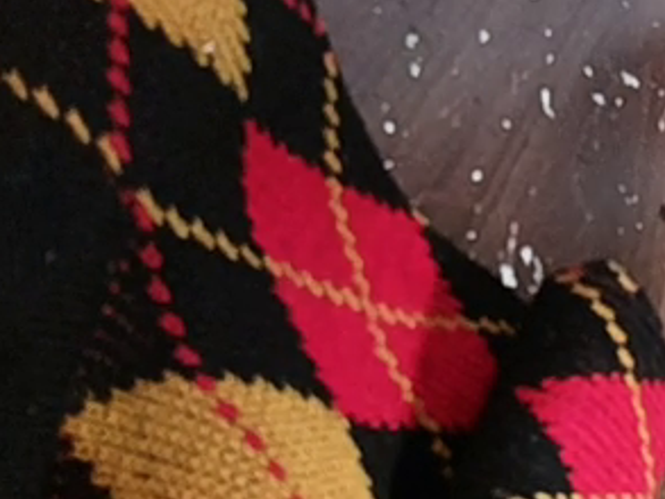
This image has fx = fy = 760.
What's the depth of pixel (482, 395) in this frame (cm)? Leave out the unit.
=> 10.6
Please determine how far apart pixel (137, 23) and pixel (144, 398) are. I need it in cm. Leave out the unit.
=> 4.1
Give the 3D distance separating pixel (634, 407) and pixel (262, 447). I need it in cm. Leave out the unit.
=> 4.9
Work out how far pixel (482, 395) is from pixel (214, 305). I need it in cm. Leave out the unit.
=> 4.4
